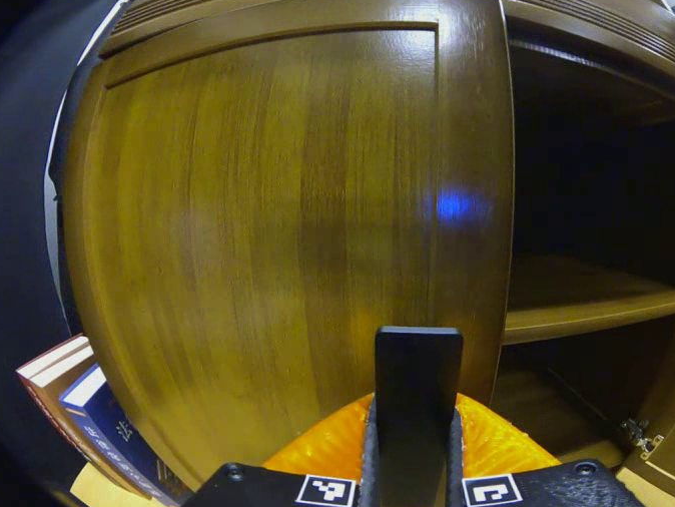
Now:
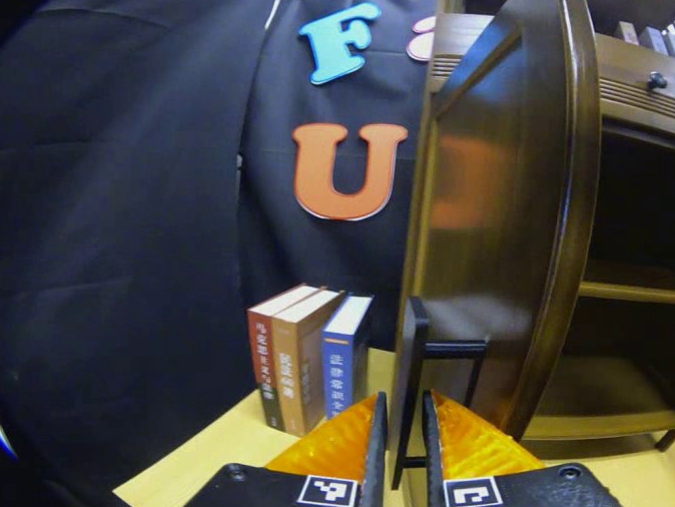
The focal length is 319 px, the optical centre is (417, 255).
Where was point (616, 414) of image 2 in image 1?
hidden
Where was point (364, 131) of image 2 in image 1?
hidden
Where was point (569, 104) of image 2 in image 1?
moved
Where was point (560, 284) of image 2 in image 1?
moved
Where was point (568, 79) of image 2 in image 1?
moved
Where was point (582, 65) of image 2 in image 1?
moved
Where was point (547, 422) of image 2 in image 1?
hidden
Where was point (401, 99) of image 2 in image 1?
hidden
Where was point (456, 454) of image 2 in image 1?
on the gripper
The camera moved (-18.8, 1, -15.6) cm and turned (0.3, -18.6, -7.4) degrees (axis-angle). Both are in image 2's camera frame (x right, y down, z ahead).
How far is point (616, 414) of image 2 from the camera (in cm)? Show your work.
Match in image 1: hidden, so can't triangulate
Depth ≈ 43.6 cm
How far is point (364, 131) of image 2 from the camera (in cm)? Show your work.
Match in image 1: hidden, so can't triangulate
Depth ≈ 76.3 cm
